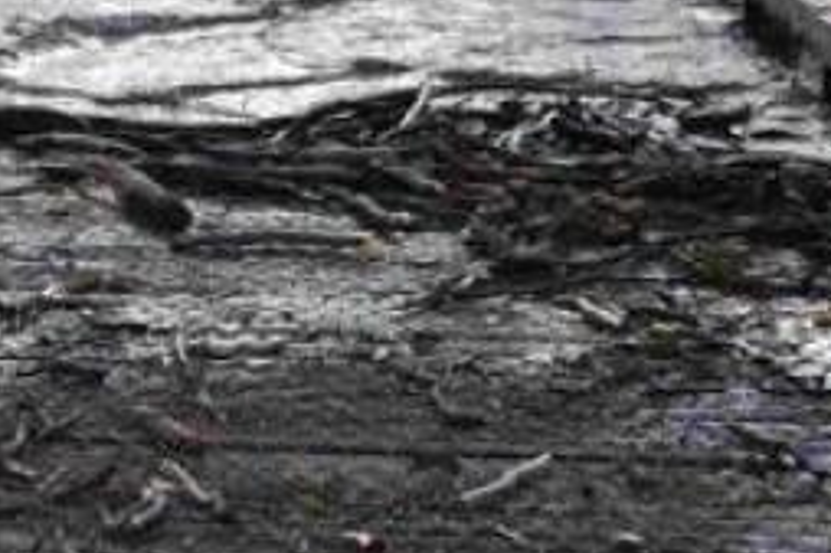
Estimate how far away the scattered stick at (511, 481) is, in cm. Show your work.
Edges: (459, 507), (554, 457)
Physical size ≈ 16.0 cm
Apparent size = √((554 − 459)² + (507 − 457)²) = 107 px
Focal length ≈ 2160 px
Distance from the camera = focal length × physical size / apparent size = 2160 × 16.0 / 107 = 323.0 cm
